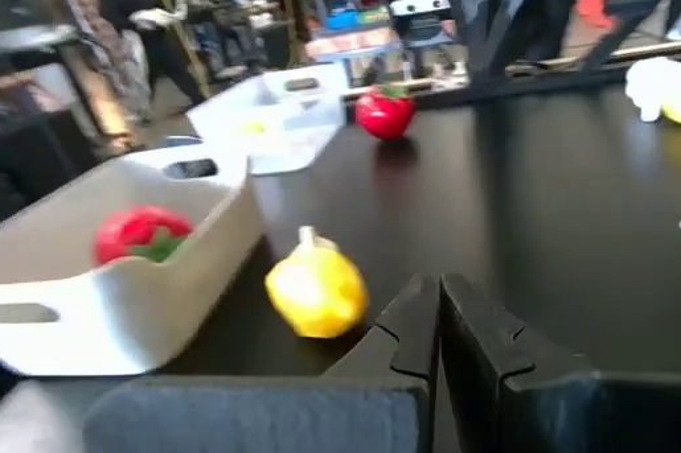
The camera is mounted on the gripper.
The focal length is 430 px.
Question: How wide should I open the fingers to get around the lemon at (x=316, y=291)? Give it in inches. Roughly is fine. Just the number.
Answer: 2

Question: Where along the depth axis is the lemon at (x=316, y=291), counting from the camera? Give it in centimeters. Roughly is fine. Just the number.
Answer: 25

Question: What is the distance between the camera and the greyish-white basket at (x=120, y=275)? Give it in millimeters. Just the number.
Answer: 232

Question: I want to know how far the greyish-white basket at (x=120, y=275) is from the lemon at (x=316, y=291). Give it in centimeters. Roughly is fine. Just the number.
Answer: 11

